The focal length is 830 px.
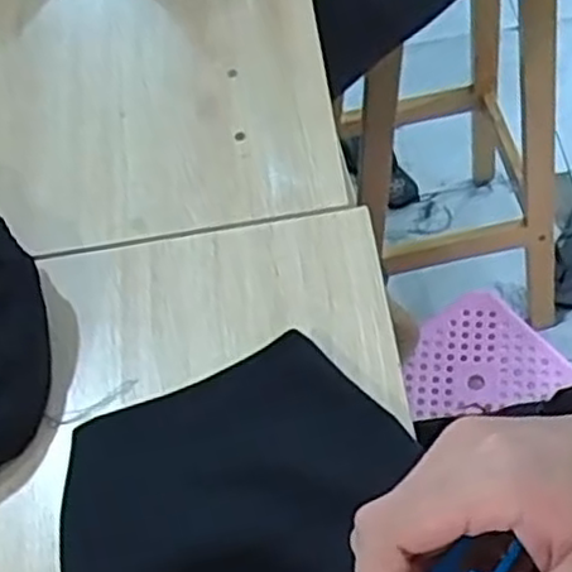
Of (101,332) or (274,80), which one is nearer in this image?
(101,332)

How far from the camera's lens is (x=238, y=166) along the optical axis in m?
0.643

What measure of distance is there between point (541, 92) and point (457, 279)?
15.72 inches

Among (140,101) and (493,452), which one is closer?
(493,452)

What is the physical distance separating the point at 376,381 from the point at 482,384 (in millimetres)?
651

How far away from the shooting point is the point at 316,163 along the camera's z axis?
0.652 meters

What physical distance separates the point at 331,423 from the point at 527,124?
2.569 ft

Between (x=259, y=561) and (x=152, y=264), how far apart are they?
0.773 feet

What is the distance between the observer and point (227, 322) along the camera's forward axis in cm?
56.3

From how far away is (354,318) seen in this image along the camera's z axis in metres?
0.553

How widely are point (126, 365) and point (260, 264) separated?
115 millimetres

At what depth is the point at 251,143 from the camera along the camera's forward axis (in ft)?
2.156

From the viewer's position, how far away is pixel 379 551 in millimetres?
270

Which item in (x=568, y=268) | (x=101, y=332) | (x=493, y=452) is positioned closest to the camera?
(x=493, y=452)

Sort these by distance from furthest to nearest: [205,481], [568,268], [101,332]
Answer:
[568,268] > [101,332] > [205,481]

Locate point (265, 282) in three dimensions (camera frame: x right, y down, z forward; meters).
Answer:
(-0.013, -0.001, 0.576)

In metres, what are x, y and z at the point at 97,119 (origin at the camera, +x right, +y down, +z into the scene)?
(-0.143, -0.123, 0.679)

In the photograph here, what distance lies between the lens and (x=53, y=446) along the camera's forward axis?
52.0cm

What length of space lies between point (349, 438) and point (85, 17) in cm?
45.8

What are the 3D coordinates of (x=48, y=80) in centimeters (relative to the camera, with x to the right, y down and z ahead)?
(-18.4, -15.5, 70.1)

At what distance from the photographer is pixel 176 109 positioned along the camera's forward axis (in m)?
0.688

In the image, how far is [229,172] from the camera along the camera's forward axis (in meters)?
0.641

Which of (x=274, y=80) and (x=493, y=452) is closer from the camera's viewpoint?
(x=493, y=452)
